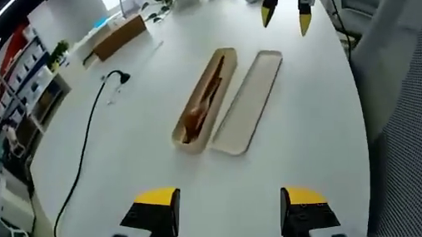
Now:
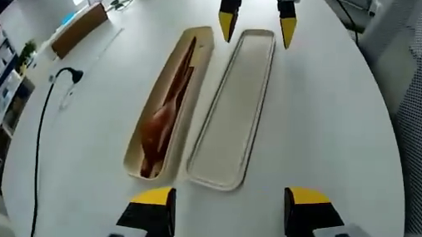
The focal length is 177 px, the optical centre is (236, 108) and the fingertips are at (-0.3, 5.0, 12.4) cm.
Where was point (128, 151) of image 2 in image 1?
[175, 129]
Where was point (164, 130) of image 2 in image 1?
[200, 118]
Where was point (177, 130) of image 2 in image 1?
[208, 120]
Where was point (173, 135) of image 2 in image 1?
[205, 122]
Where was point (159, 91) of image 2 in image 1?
[197, 94]
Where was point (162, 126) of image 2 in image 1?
[199, 116]
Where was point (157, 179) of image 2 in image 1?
[194, 145]
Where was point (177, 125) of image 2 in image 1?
[208, 118]
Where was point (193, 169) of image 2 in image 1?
[216, 141]
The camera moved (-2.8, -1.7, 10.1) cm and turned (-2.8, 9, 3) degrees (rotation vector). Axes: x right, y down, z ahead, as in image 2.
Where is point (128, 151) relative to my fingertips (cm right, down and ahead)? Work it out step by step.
In image 1: (175, 129)
Lens distortion: too large to triangulate
Depth by eye: about 15.2 cm
Right of the camera: about -10.9 cm
Down from the camera: about 4.4 cm
Offset = (right, down, depth) - fingertips = (-10.9, 4.4, 15.2) - (-0.3, 5.0, 12.4) = (-10.6, -0.6, 2.8) cm
Is that point where the fingertips would close? no
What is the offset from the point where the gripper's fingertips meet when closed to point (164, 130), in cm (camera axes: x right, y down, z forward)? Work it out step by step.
In image 1: (200, 118)
Lens distortion: too large to triangulate
Depth by eye: about 17.5 cm
Right of the camera: about -7.6 cm
Down from the camera: about 2.4 cm
Offset = (right, down, depth) - fingertips = (-7.6, 2.4, 17.5) - (-0.3, 5.0, 12.4) = (-7.3, -2.6, 5.1) cm
Is that point where the fingertips would close? no
